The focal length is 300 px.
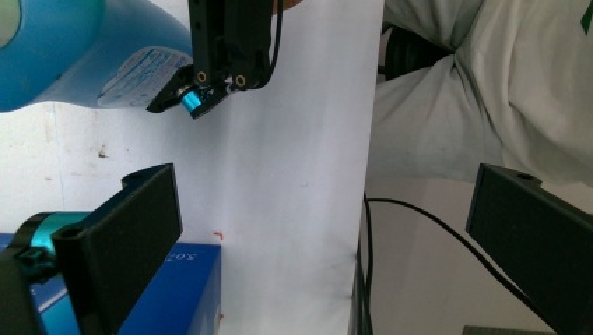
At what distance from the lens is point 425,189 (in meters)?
1.008

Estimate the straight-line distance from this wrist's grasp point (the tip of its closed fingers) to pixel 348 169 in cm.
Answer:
19.7

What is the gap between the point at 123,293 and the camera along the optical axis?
68 millimetres

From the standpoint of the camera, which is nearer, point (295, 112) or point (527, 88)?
point (295, 112)

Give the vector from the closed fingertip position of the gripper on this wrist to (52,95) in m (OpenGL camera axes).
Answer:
(-0.124, 0.036, -0.029)

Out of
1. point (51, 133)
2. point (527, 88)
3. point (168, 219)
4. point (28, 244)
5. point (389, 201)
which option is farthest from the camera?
point (389, 201)

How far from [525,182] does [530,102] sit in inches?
15.05

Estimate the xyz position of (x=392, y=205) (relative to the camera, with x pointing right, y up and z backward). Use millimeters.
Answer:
(317, -127, -1006)

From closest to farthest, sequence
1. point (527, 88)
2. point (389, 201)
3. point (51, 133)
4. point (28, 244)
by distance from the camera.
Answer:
point (28, 244)
point (51, 133)
point (527, 88)
point (389, 201)

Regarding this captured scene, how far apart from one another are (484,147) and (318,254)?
28.7cm

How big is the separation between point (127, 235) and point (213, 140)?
0.751ft

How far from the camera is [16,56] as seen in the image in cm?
11.4

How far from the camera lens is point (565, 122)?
0.354 m

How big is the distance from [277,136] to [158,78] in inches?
4.57

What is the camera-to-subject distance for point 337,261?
324mm

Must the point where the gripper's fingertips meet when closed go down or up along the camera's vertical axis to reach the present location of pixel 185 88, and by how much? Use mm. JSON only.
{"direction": "up", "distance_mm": 47}

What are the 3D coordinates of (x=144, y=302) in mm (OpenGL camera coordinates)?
(-110, -98, -219)

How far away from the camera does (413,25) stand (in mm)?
465

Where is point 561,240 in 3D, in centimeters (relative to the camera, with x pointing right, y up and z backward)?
(5.9, -1.6, -6.8)

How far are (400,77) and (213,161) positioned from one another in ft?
1.100

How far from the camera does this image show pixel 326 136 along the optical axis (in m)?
0.296

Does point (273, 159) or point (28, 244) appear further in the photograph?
point (273, 159)

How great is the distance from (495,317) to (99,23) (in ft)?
4.702

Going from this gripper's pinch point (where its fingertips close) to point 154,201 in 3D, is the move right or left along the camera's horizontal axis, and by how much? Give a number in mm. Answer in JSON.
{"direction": "left", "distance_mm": 49}

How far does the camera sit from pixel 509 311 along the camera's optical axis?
112.1cm

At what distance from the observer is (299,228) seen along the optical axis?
314 millimetres

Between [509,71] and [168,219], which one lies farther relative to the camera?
[509,71]
